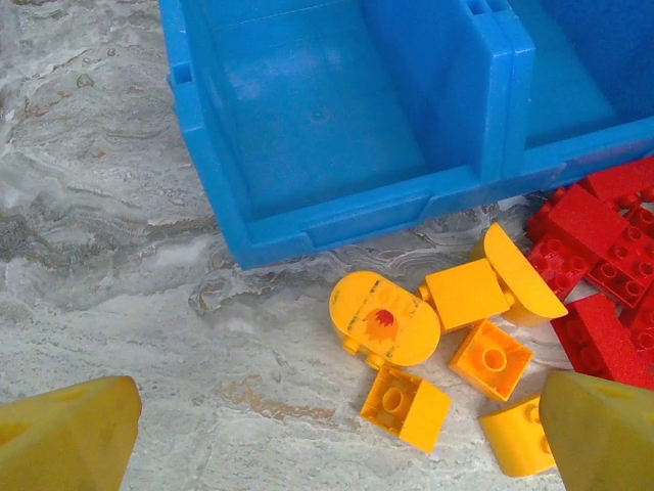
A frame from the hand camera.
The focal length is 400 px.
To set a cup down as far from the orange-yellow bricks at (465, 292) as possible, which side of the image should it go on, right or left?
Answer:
left
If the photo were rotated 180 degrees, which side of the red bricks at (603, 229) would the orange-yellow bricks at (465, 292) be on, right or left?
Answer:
right
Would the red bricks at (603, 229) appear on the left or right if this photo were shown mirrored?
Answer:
left
